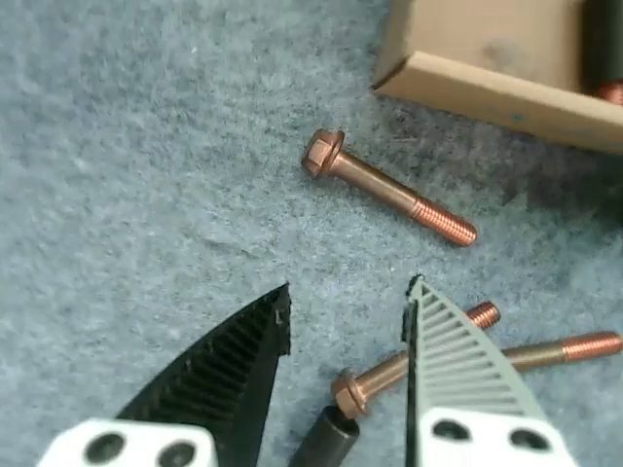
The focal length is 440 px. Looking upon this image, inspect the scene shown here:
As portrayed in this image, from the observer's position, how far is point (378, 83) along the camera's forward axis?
0.156 meters

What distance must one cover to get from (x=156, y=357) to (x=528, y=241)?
0.160 meters

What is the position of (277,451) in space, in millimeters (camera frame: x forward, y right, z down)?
(192, -14, 95)

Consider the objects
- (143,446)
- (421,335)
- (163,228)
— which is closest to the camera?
(143,446)

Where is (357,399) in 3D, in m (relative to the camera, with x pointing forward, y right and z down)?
(0.177, 0.019, 0.067)

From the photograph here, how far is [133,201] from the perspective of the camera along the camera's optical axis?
172 mm

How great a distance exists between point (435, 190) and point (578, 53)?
7.4 centimetres

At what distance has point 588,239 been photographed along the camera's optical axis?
0.181m

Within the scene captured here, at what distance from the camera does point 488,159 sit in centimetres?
17.4

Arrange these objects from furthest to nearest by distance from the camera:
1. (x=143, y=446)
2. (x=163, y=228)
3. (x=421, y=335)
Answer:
(x=163, y=228)
(x=421, y=335)
(x=143, y=446)

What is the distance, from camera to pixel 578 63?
16.8cm

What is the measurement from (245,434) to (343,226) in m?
0.100

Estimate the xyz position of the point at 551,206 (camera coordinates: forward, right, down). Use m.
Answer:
(0.178, 0.097, -0.011)

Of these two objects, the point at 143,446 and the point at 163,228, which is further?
the point at 163,228

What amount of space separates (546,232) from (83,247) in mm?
186

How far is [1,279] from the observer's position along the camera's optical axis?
0.175 m

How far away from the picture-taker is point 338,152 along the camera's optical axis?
6.43 inches

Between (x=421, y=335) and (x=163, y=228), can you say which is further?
(x=163, y=228)

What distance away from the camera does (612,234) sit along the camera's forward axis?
0.181m

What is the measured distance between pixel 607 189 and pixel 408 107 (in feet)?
0.290

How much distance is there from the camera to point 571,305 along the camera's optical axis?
186mm

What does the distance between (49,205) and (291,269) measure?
0.097 metres
